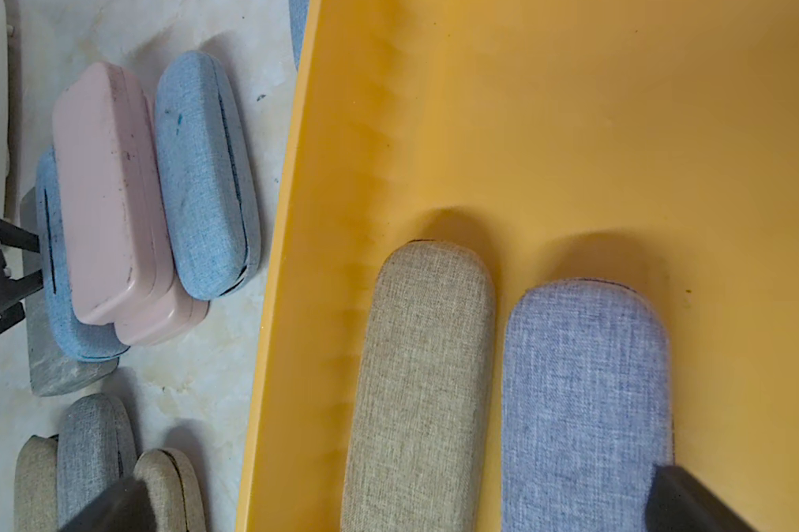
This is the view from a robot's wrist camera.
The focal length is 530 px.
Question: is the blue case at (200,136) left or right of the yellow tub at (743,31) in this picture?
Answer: left

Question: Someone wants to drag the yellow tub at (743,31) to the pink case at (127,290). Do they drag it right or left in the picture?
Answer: left

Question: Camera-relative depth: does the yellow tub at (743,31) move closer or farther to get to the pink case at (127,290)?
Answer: farther

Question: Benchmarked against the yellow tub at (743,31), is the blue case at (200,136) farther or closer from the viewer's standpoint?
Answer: farther

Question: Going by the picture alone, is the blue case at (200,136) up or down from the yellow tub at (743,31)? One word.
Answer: down

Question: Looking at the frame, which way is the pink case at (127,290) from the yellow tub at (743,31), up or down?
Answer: down

